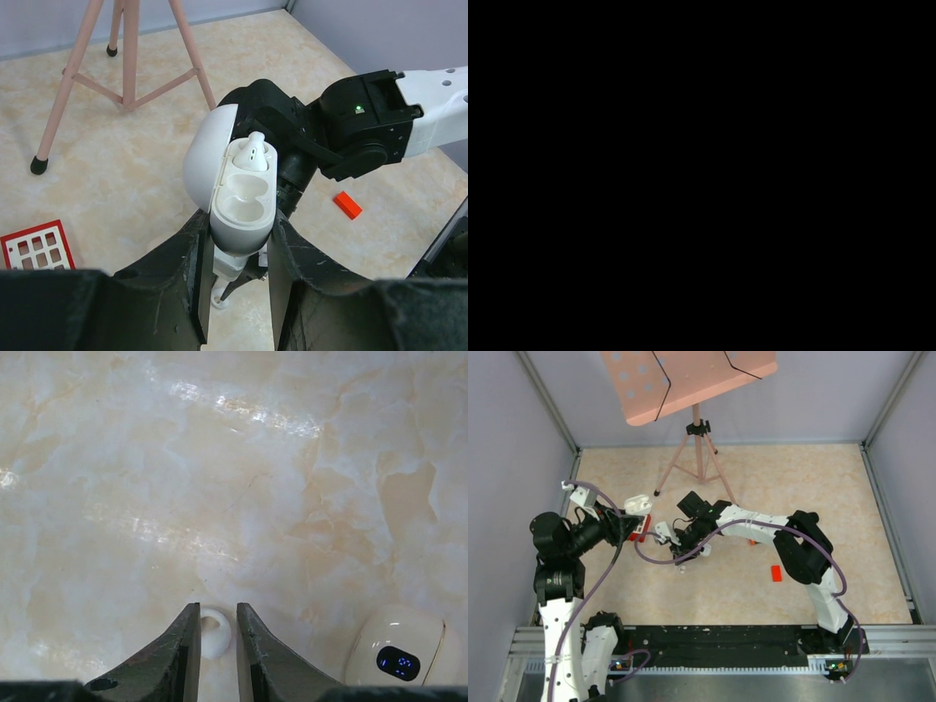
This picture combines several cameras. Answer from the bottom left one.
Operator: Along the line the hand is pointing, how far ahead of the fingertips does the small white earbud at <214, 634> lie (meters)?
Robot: Approx. 0.018 m.
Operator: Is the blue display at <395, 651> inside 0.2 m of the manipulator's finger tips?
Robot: Yes.
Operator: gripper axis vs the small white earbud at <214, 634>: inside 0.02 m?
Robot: No.
